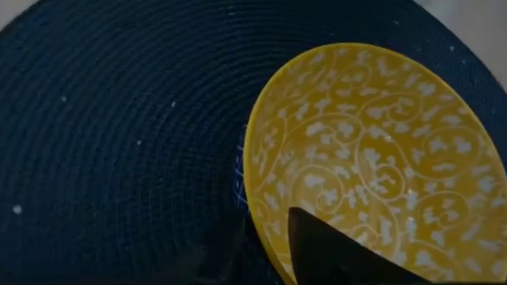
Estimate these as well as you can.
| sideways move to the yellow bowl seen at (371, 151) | 5.8 cm to the right. |
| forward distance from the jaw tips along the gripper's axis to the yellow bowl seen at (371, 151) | 5.5 cm. |
